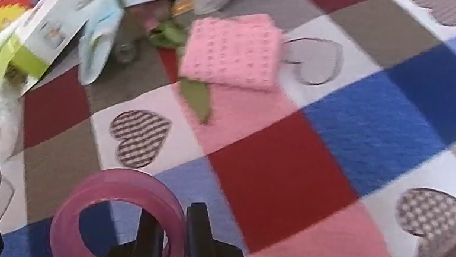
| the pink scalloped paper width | 5cm |
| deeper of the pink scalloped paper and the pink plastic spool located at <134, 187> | The pink scalloped paper |
